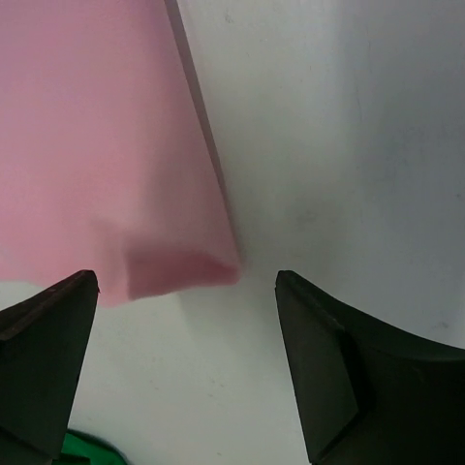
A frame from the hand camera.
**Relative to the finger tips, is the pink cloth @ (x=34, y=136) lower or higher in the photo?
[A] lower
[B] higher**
B

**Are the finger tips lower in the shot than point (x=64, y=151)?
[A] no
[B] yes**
B

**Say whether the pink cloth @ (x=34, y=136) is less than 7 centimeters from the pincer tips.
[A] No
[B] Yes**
A

